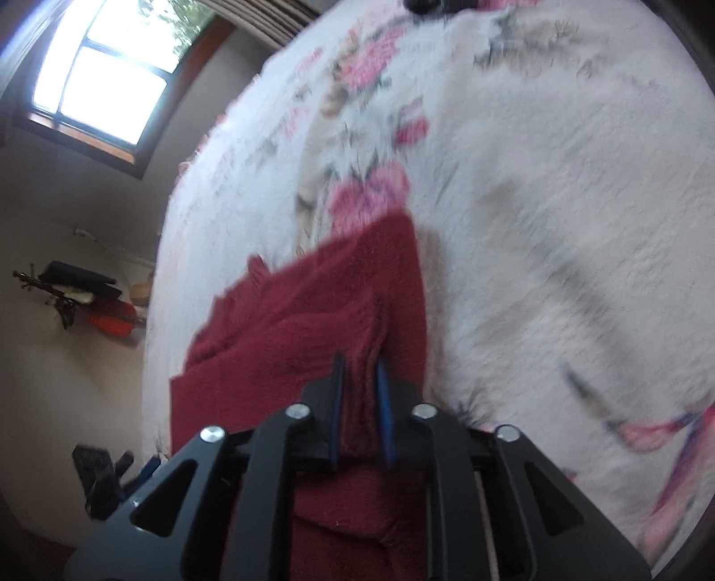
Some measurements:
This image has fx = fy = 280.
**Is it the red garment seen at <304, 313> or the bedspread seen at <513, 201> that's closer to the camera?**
The bedspread

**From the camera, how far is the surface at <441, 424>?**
About 7.1 cm

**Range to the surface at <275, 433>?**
About 6.8 cm

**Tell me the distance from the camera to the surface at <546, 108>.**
About 7.9 cm

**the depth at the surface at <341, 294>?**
About 15.2 cm

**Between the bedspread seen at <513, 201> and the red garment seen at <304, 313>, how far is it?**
About 13.3 cm

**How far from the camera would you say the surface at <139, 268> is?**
About 205.9 cm

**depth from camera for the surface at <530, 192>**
About 8.0 cm

